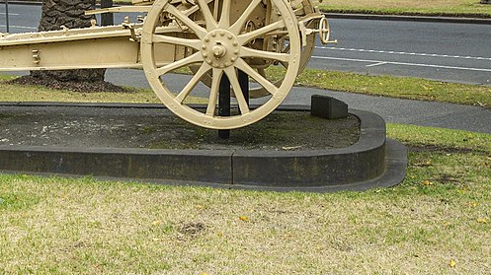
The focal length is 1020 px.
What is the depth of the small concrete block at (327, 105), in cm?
984.4
